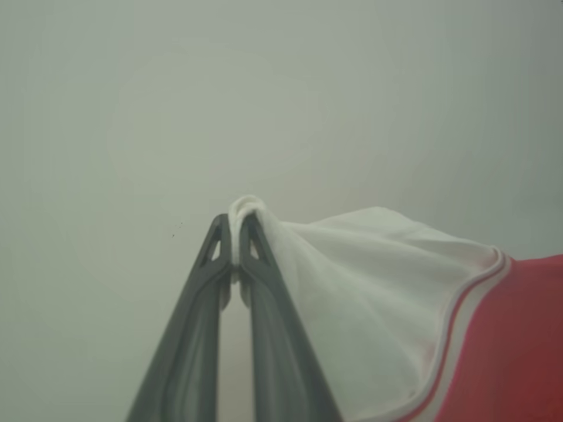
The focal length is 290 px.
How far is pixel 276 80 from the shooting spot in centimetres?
41.1

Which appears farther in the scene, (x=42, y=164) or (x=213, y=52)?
(x=213, y=52)

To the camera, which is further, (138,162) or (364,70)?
(364,70)

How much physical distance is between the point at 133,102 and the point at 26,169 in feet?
0.501

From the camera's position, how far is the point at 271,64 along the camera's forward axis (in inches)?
16.07

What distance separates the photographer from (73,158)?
0.321m

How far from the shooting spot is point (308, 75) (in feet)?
1.395

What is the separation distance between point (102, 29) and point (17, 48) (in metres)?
0.105

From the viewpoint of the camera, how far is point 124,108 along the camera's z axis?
13.54 inches

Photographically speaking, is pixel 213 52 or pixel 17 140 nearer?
pixel 17 140

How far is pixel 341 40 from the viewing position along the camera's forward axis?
436 millimetres

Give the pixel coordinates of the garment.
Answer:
(399,293)

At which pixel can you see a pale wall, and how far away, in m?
[47,118], 0.310 m

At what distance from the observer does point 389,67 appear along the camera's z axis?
458 mm

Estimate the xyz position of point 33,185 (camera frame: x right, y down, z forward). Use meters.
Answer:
(-0.296, -0.030, 0.306)

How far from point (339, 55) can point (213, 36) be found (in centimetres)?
18.9

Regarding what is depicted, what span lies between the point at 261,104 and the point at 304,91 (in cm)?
7.0

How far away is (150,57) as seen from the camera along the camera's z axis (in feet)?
1.159

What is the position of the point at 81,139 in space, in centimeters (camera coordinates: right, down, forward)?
(-24.7, -8.9, 32.4)
